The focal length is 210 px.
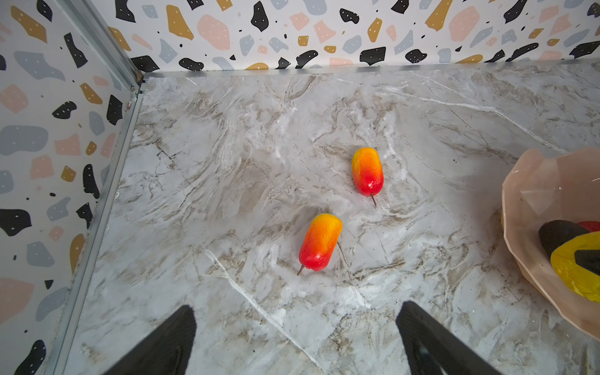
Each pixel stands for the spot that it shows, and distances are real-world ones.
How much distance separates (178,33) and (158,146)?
0.214 meters

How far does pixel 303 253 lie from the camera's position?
27.0 cm

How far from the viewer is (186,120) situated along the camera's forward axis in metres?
0.394

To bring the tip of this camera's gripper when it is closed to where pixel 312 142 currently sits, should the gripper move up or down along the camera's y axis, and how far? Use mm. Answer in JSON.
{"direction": "up", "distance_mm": 141}

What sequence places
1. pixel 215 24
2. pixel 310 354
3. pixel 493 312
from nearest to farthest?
pixel 310 354
pixel 493 312
pixel 215 24

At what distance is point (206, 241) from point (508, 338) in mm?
418

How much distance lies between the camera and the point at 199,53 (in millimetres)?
437

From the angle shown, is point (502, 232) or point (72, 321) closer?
point (72, 321)

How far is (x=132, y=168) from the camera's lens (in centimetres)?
35.1

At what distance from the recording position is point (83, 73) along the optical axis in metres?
0.366

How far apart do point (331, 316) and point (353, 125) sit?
303mm

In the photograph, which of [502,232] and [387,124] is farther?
[387,124]

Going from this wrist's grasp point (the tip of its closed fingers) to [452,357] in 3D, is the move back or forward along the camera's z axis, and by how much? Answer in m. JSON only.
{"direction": "back", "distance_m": 0.030}

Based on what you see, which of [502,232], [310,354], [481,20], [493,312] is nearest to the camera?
[310,354]

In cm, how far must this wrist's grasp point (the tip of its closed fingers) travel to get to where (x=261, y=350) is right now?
21.0

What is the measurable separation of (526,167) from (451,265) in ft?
0.552

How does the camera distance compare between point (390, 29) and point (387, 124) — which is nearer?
point (387, 124)

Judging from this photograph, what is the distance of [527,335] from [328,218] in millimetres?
286

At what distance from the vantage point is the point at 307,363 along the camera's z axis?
25.3 cm

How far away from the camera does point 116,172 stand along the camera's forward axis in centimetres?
35.6

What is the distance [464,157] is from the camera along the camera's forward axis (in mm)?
370

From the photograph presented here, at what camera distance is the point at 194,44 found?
422 millimetres

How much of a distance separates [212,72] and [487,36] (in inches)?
23.53

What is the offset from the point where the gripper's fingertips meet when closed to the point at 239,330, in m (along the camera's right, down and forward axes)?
(-0.071, 0.107, 0.170)

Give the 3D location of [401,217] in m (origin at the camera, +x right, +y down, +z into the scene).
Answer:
(0.163, 0.032, 0.326)

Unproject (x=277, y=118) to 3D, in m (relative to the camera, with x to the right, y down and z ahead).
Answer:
(-0.037, -0.137, 0.399)

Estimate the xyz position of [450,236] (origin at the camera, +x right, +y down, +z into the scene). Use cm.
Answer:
(23.1, 5.6, 31.5)
